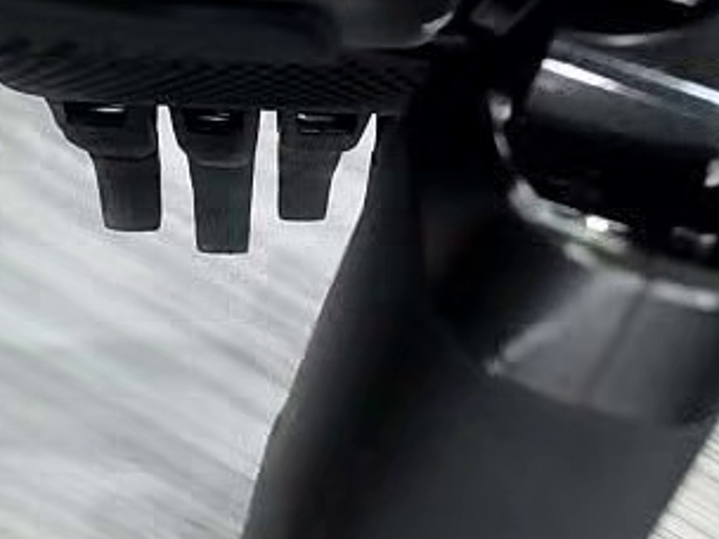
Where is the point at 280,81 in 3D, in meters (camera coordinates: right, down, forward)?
(-0.008, -0.019, 0.071)

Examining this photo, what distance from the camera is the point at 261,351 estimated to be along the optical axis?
60.2 centimetres

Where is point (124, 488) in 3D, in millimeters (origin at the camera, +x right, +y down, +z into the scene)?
(-189, 175, 570)

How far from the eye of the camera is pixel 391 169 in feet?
0.217

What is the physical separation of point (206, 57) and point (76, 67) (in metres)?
0.015

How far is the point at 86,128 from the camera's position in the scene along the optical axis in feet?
0.383

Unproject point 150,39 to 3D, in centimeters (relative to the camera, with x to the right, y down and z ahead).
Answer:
(-1.9, -2.0, 6.1)

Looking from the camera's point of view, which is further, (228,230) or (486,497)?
(228,230)

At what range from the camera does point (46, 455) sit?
55.1 centimetres

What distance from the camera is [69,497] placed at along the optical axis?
0.557 m

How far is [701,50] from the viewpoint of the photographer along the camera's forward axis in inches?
2.34

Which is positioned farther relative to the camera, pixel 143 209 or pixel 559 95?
pixel 143 209

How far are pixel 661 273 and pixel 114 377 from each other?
0.563 m

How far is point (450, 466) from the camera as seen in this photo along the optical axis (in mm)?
64

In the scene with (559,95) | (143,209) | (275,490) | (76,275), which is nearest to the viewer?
(559,95)

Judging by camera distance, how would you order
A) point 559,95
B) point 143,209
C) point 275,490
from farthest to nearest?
1. point 143,209
2. point 275,490
3. point 559,95

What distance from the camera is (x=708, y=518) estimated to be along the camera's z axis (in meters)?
0.739

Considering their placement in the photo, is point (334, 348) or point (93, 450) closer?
point (334, 348)

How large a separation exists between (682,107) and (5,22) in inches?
2.21

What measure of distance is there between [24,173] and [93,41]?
0.540 meters

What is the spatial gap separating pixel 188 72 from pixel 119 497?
567 mm

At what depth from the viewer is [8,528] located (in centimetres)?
54.3
